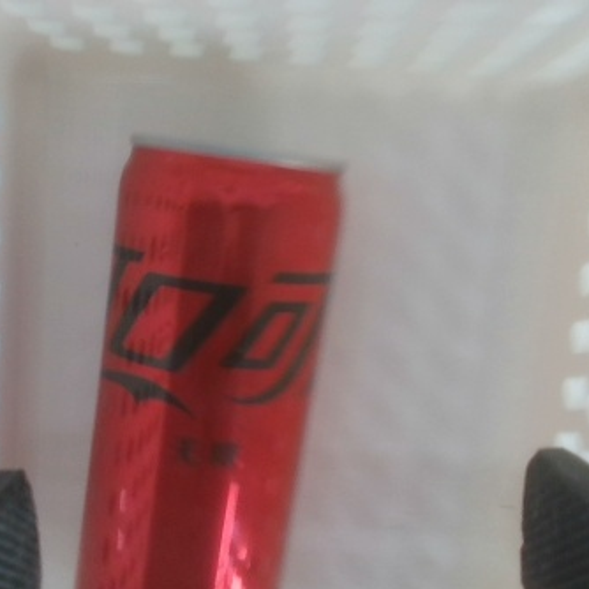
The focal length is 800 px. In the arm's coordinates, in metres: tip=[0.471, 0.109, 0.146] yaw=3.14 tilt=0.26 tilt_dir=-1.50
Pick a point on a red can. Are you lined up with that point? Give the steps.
Red can: at (217, 378)
Going straight down, the gripper lands at: (285, 407)
Offset right in the picture ≈ -0.016 m
Offset up in the picture ≈ 0.010 m
Picture right, in the arm's axes = (cos(yaw), sin(yaw)) = (cos(3.14), sin(3.14)) = (-1.000, 0.002)
Picture up, in the arm's axes = (-sin(yaw), cos(yaw)) = (-0.002, -1.000)
Move = offset right · picture right + offset up · picture up = -0.016 · (-1.000, 0.002) + 0.010 · (-0.002, -1.000) = (0.016, -0.010) m
Goal = tip + move = (0.471, 0.109) + (0.016, -0.010) = (0.487, 0.099) m
Distance to move = √(0.016² + (-0.010)²) = 0.019 m
Lined up (within 0.02 m)? 0.019 < 0.02, so yes
